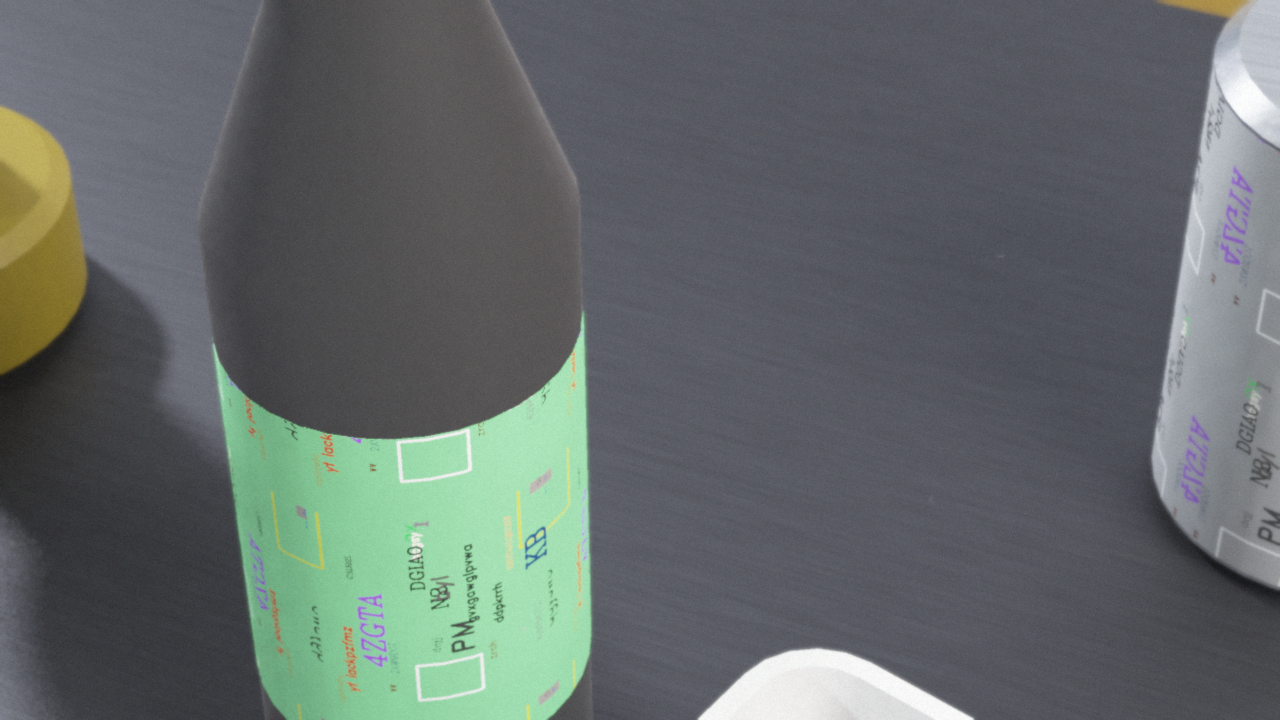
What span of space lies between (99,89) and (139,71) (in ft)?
0.040

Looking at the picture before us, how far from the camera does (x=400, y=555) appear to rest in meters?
0.441

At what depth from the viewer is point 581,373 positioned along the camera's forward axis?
45.0 cm

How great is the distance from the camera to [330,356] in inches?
16.37

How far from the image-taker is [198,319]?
629mm

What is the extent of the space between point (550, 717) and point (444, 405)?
8.3 centimetres

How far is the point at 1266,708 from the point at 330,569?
0.646ft

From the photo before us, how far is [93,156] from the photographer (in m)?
0.677

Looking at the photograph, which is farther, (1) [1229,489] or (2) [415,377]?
(1) [1229,489]

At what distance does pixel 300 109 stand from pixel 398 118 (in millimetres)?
15

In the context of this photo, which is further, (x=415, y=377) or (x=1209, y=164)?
(x=1209, y=164)

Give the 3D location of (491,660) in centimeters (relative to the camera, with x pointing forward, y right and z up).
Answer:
(46.2, -2.5, -5.0)

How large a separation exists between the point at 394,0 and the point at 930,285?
26.8 centimetres

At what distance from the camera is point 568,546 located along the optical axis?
0.464 metres

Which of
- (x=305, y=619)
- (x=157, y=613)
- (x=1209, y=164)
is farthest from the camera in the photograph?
(x=157, y=613)

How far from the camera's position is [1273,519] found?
21.47 inches

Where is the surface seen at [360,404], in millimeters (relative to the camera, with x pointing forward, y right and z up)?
(421, -43, -7)

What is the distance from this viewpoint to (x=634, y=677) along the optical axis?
544 mm

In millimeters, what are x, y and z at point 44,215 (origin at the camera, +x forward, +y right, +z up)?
(605, -131, 32)

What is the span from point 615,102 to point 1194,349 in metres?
0.199

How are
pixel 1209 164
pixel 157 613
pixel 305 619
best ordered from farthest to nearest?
pixel 157 613 > pixel 1209 164 > pixel 305 619

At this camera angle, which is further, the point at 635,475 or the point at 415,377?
the point at 635,475

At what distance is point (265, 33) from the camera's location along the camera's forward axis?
0.404 meters
